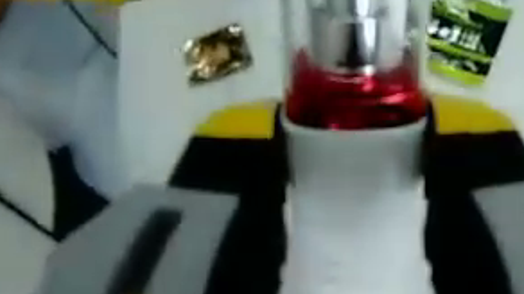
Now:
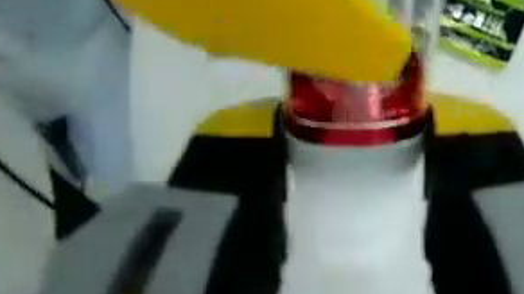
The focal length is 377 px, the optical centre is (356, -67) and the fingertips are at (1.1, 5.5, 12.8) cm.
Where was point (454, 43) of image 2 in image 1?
[431, 60]
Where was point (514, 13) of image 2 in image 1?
[492, 24]
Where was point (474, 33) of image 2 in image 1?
[450, 48]
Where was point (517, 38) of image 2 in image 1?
[495, 50]
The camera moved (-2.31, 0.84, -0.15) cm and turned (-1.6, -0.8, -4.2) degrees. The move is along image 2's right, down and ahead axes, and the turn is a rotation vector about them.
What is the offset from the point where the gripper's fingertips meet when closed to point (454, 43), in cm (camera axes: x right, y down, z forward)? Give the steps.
In image 1: (431, 60)
Lens distortion: too large to triangulate
Depth by eye ~ 28.8 cm
Right of the camera ~ 8.0 cm
Down from the camera ~ 9.0 cm
From the fingertips = (right, down, depth) - fingertips = (8.0, 9.0, 28.8) - (1.1, 5.5, 12.8) = (6.9, 3.5, 16.0) cm
Between the fingers? no
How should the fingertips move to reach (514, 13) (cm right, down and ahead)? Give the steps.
In image 1: (492, 24)
Lens distortion: too large to triangulate
Depth by eye ~ 31.1 cm
Right of the camera ~ 14.2 cm
Down from the camera ~ 7.2 cm
From the fingertips = (right, down, depth) - fingertips = (14.2, 7.2, 31.1) - (1.1, 5.5, 12.8) = (13.1, 1.7, 18.3) cm
Between the fingers? no
